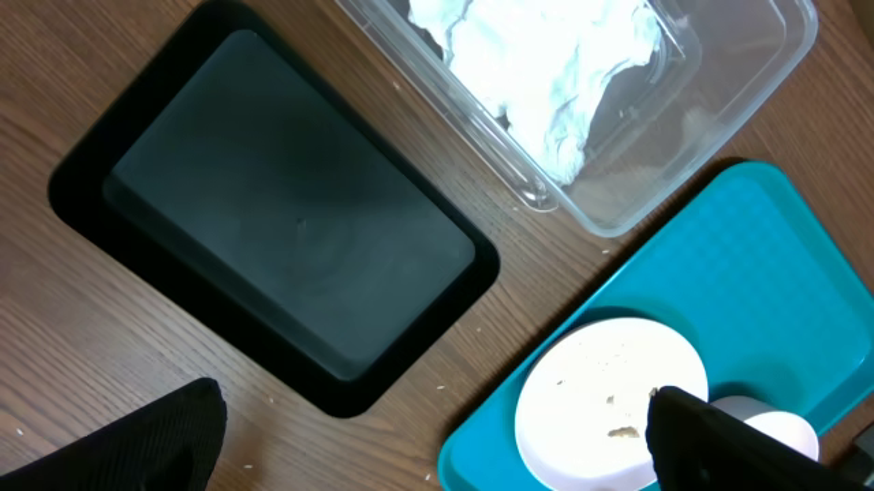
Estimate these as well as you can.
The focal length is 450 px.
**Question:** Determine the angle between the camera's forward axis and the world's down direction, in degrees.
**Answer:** 16 degrees

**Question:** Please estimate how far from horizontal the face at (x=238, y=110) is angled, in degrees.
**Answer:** 1 degree

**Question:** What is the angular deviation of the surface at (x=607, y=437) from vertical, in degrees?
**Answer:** 89 degrees

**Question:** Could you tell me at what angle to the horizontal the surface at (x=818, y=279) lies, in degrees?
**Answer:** 1 degree

